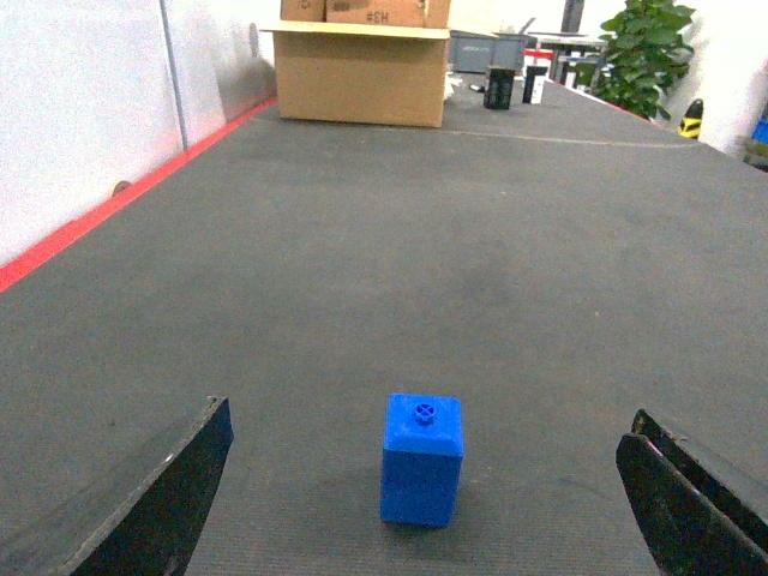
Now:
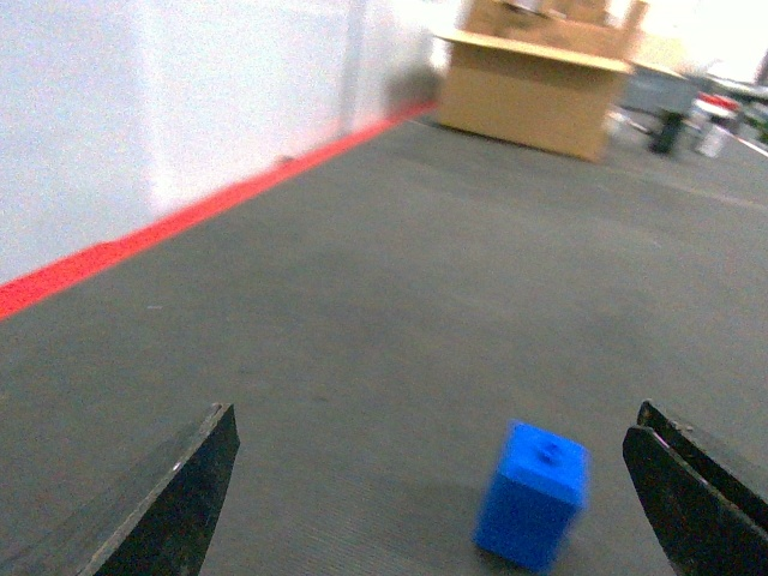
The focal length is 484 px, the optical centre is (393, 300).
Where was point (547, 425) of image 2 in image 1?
[433, 387]
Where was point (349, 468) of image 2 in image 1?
[245, 486]
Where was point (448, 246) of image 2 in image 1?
[311, 238]
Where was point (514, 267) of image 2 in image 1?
[379, 244]
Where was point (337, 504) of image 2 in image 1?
[238, 526]
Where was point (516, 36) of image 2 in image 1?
[336, 18]
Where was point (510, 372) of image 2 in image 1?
[390, 346]
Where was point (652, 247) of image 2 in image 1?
[503, 197]
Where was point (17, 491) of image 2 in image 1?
out of view
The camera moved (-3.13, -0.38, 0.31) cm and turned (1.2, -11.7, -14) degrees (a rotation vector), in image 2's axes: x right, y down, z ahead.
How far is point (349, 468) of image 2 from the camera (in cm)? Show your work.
Same point in image 1: (245, 486)
Lens distortion: small
Without the rotation = (245, 486) rotated by (-1.2, 11.7, 14) degrees = (307, 460)
Shift in x = 307 - 349 = -42 px
Pixels from centre = 307 - 393 = -86 px
Depth = (focal length * move right - pixels from centre * move ahead) / shift = (484 * (-3.13) - (-86) * 0.31) / (-42) = (-1514.92 - (-26.66)) / (-42) = -1488.26 / (-42) = 35.4 cm
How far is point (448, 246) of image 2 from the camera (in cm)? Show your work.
Same point in image 1: (311, 238)
Lens distortion: small
Without the rotation = (311, 238) rotated by (-1.2, 11.7, 14) degrees = (426, 243)
Shift in x = 426 - 448 = -22 px
Pixels from centre = 426 - 393 = 33 px
Depth = (focal length * move right - pixels from centre * move ahead) / shift = (484 * (-3.13) - 33 * 0.31) / (-22) = (-1514.92 - 10.23) / (-22) = -1525.15 / (-22) = 69.3 cm
